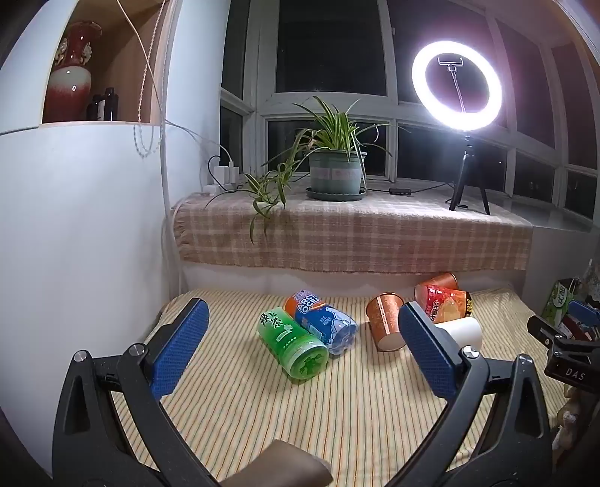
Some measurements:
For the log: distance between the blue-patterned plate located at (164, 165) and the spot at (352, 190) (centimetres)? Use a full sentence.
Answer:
There isn't a blue-patterned plate in this view.
Is the spot at (417, 150) more in the foreground than the spot at (236, 285)? Return a boolean.
Answer:
False
quick q: the spot at (138, 123) under 20 centimetres from the cam? Return a boolean.
Answer:
False
Give a pixel on the white cup, and its distance along the optical axis in centimetres.
Answer:
(463, 332), 27.0 centimetres
